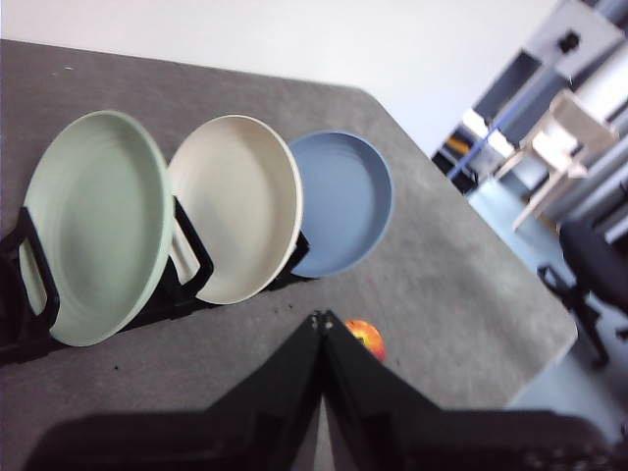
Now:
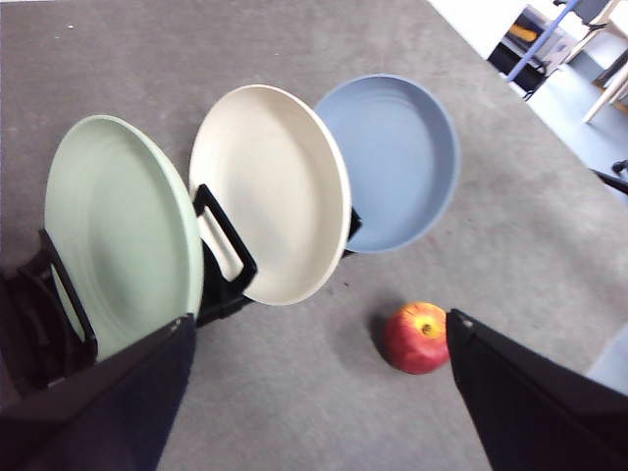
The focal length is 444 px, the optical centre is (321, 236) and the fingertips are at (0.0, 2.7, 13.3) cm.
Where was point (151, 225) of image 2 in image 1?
[127, 214]
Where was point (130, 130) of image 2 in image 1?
[128, 122]
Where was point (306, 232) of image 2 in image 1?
[261, 238]
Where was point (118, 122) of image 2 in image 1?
[118, 116]
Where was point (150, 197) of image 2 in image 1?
[131, 189]
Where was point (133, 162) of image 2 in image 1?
[122, 156]
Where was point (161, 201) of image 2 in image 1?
[142, 192]
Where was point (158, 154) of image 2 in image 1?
[149, 142]
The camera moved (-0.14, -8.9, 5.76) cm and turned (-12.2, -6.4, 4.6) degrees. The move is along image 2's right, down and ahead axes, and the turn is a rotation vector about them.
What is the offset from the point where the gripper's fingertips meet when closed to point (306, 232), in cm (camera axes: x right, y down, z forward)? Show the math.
Match in image 1: (261, 238)
Lens distortion: small
Corrected for the turn = (261, 238) rotated by (12.2, 6.4, -4.6) degrees = (307, 145)
Parallax in y = 145 − 232 = -87 px
Pixels from centre = 145 − 236 = -91 px
Depth = (focal length × move down − pixels from centre × move ahead) / parallax = (444 × (-8.9) − (-91) × 5.76) / (-87) = (-3951.6 − (-524.16)) / (-87) = -3427.44 / (-87) = 39.4 cm
Right of the camera = (x − centre x) × depth / focal length = (306 − 321) × 39.4 / 444 = -1.3 cm
Down from the camera = (y − centre y) × depth / focal length = (232 − 236) × 39.4 / 444 = -0.4 cm
Offset = (right, down, depth) − fingertips = (-1.3, -0.4, 39.4) − (0.0, 2.7, 13.3) = (-1.3, -3.1, 26.1) cm
Would the fingertips close on that exact spot? no
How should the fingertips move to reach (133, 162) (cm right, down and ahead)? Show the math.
Match in image 1: (122, 156)
Lens distortion: small
Corrected for the turn = (122, 156) rotated by (12.2, 6.4, -4.6) degrees = (160, 74)
Parallax in y = 74 − 162 = -88 px
Pixels from centre = 74 − 236 = -162 px
Depth = (focal length × move down − pixels from centre × move ahead) / parallax = (444 × (-8.9) − (-162) × 5.76) / (-88) = (-3951.6 − (-933.12)) / (-88) = -3018.48 / (-88) = 34.3 cm
Right of the camera ≈ -14.3 cm
Down from the camera ≈ -5.7 cm
Offset = (right, down, depth) − fingertips = (-14.3, -5.7, 34.3) − (0.0, 2.7, 13.3) = (-14.3, -8.4, 21.0) cm
Would the fingertips close on that exact spot? no
